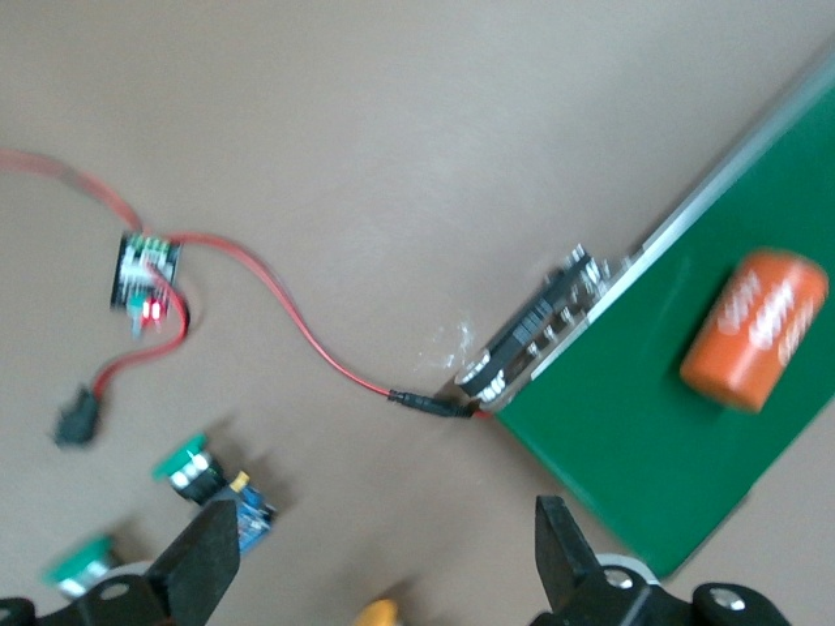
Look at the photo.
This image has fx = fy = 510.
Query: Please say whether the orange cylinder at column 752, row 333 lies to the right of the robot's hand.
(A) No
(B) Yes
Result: (B)
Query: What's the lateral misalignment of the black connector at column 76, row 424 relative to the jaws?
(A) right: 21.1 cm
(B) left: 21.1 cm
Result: (B)
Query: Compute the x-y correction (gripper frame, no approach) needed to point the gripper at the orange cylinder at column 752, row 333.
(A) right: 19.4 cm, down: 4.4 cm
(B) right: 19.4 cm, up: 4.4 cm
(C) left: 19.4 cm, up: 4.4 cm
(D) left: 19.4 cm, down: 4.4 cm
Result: (B)
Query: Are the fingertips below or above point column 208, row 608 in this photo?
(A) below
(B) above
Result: (B)
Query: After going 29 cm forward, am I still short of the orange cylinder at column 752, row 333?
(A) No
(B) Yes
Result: (A)
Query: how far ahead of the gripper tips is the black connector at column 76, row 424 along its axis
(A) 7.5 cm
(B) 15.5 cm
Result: (B)
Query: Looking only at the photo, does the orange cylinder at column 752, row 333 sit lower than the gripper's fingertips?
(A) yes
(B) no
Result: (B)
